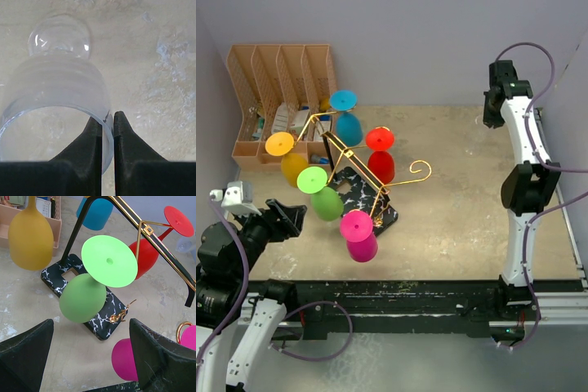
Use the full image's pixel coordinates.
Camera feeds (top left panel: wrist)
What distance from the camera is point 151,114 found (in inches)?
12.78

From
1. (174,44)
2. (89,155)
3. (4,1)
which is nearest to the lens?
(89,155)

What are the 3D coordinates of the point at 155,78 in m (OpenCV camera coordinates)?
(0.071, -0.024, 0.309)

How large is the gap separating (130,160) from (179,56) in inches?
9.94

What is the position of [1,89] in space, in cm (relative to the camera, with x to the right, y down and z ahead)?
(-11.3, -1.0, 29.9)

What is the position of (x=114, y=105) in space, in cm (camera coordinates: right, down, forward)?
(2.1, 0.9, 31.6)

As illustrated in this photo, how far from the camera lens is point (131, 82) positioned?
0.309 metres

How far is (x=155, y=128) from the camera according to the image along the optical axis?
1.087 ft

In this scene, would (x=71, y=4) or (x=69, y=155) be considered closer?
(x=69, y=155)

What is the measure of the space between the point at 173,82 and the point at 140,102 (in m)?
0.048

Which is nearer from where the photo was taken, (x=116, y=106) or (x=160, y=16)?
(x=160, y=16)

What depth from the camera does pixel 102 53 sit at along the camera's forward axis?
294mm

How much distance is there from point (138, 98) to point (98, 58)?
0.072 meters

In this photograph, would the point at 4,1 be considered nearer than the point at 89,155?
No

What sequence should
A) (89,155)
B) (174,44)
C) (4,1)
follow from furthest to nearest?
(174,44), (4,1), (89,155)

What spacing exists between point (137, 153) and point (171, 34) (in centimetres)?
24.0

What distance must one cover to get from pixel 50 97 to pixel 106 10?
0.185 metres

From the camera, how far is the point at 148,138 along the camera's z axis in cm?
33.6

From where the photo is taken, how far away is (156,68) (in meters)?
0.305

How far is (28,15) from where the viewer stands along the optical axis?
0.900ft

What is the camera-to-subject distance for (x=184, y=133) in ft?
1.109

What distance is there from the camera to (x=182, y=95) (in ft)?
1.047

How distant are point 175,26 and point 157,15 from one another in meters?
0.026
